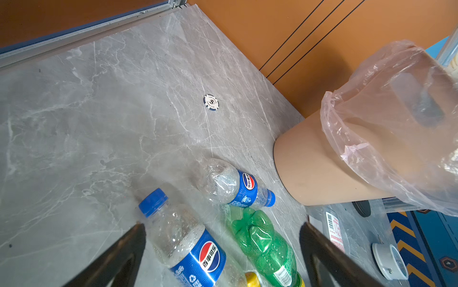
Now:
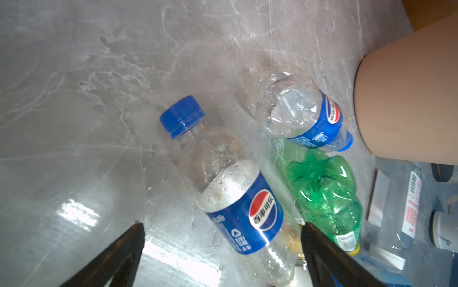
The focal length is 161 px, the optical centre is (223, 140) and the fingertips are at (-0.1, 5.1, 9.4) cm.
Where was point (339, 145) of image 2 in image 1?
[262, 202]
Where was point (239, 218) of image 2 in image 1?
[193, 264]
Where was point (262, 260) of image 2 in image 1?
out of view
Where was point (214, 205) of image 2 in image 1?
[175, 259]
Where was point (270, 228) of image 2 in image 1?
[216, 269]
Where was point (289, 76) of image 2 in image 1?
[217, 167]
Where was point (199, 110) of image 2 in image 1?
[164, 196]
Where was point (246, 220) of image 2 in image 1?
[198, 266]
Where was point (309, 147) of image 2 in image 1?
[244, 207]
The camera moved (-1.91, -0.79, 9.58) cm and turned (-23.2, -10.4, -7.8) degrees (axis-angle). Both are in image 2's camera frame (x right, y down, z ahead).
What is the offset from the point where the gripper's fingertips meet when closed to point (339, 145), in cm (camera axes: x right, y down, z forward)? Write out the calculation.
Match in image 1: (262, 202)
Lens distortion: small
Corrected for the turn = (262, 202) rotated by (23.2, 10.4, 7.8) degrees = (286, 142)
Parallax in x = 286 - 339 = -53 px
Pixels from centre = 286 - 223 = 63 px
Depth = (focal length × move right - pixels from centre × move ahead) / parallax = (161 × (-1.91) - 63 × 9.58) / (-53) = (-307.51 - 603.54) / (-53) = -911.05 / (-53) = 17.2 cm
Right of the camera = (x - centre x) × depth / focal length = (339 - 223) × 17.2 / 161 = 12.4 cm
Down from the camera = (y - centre y) × depth / focal length = (145 - 140) × 17.2 / 161 = 0.5 cm
Offset = (right, down, depth) - fingertips = (12.4, 0.5, 17.2) - (-0.1, 5.1, 9.4) = (12.5, -4.6, 7.8) cm
Would closing now pinch that exact spot? no
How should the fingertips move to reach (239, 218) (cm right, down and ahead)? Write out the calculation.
Match in image 1: (193, 264)
Lens distortion: small, but non-square pixels can throw off triangulation
Estimated depth ≈ 11.0 cm
Right of the camera ≈ 1.1 cm
Down from the camera ≈ 5.0 cm
Offset = (right, down, depth) - fingertips = (1.1, 5.0, 11.0) - (-0.1, 5.1, 9.4) = (1.2, -0.1, 1.6) cm
Would closing now pinch that exact spot? maybe
